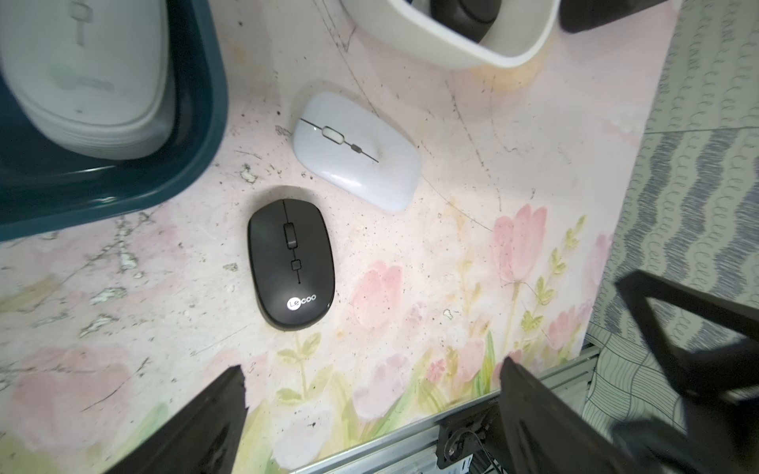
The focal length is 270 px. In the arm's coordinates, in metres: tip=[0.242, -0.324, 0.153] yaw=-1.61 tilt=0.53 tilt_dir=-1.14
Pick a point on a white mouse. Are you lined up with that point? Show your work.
White mouse: at (349, 147)
Spot straight below the gripper: (301, 271)
Error right in the picture ≈ 0.039 m
Error up in the picture ≈ 0.082 m
Picture right, in the arm's axes = (cos(yaw), sin(yaw)) = (cos(-1.61), sin(-1.61)) = (-0.039, -0.999)
Picture up, in the arm's axes = (-sin(yaw), cos(yaw)) = (0.999, -0.039)
Move = error right * picture right + error up * picture up = 0.039 * (-0.039, -0.999) + 0.082 * (0.999, -0.039) = (0.080, -0.042) m
Goal = tip + move = (0.242, -0.324) + (0.080, -0.042) = (0.322, -0.366) m
Distance to move = sqrt(0.080^2 + (-0.042)^2) = 0.090 m
Lined up (within 0.02 m)? 0.090 >= 0.02, so no
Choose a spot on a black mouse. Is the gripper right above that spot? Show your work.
Black mouse: at (288, 239)
Spot straight below the gripper: (301, 271)
Error right in the picture ≈ -0.007 m
Error up in the picture ≈ 0.022 m
Picture right, in the arm's axes = (cos(yaw), sin(yaw)) = (cos(-1.61), sin(-1.61)) = (-0.039, -0.999)
Picture up, in the arm's axes = (-sin(yaw), cos(yaw)) = (0.999, -0.039)
Move = error right * picture right + error up * picture up = -0.007 * (-0.039, -0.999) + 0.022 * (0.999, -0.039) = (0.022, 0.006) m
Goal = tip + move = (0.242, -0.324) + (0.022, 0.006) = (0.264, -0.318) m
Distance to move = sqrt(0.022^2 + 0.006^2) = 0.023 m
Lined up (within 0.02 m)? 0.023 >= 0.02, so no
